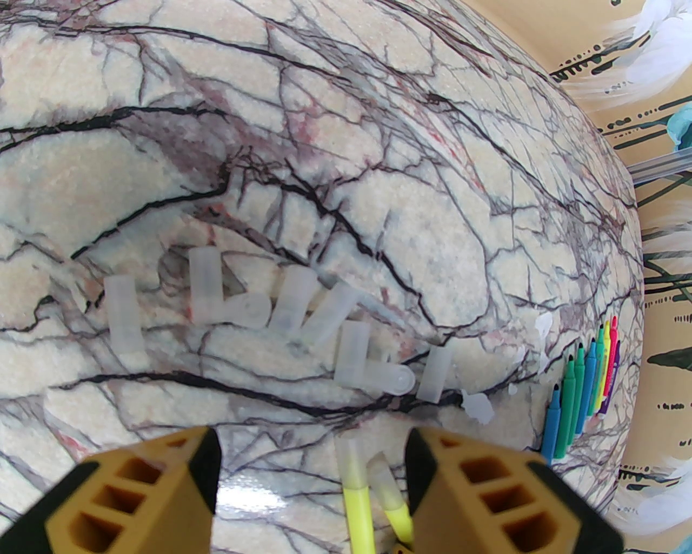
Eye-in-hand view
[request] On which side of the gripper does the blue pen seen at [590, 370] appear in the picture, right or left?
[reply] Right
[request] Tell me if the fingertips are on the left or right side of the pen cap seen at [380, 477] as seen in the image.
[reply] Left
[request] Would getting the pen cap seen at [380, 477] to the blue pen seen at [590, 370] involve moving it closer to the camera or farther from the camera?
[reply] Farther
